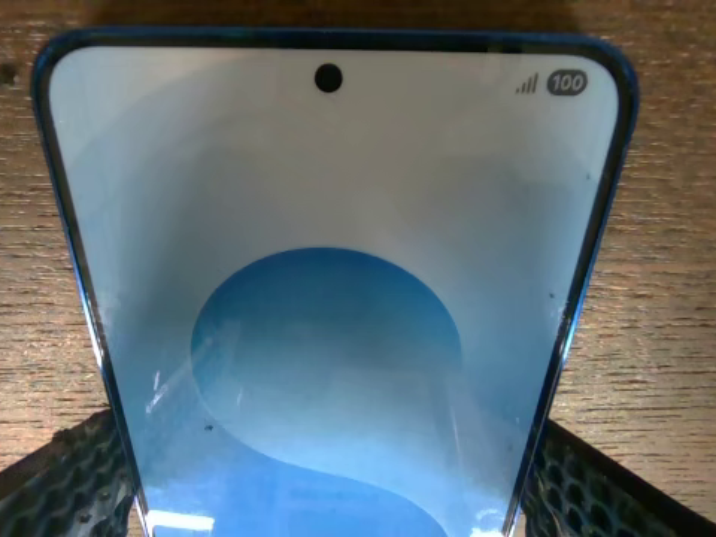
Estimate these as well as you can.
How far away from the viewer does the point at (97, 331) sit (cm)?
~7.5 centimetres
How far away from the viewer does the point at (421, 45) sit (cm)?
~5.6 centimetres
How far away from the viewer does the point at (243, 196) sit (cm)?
~6.4 centimetres
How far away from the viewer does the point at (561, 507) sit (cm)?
~8.3 centimetres
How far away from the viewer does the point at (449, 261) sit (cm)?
~6.8 centimetres
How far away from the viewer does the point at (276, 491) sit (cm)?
~9.0 centimetres
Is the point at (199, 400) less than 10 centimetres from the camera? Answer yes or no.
yes
